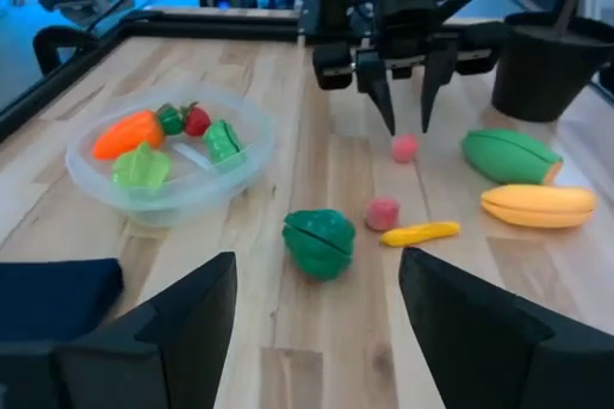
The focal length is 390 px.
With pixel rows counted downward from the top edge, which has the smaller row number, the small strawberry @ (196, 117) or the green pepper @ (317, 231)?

the small strawberry

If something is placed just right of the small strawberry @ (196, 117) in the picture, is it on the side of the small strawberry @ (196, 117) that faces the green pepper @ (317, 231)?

yes

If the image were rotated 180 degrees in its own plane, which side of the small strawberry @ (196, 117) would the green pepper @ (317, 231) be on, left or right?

left

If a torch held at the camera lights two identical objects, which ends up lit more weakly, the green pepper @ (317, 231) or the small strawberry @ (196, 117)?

the small strawberry

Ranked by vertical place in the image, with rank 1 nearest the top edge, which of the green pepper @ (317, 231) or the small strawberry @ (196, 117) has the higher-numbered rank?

the green pepper

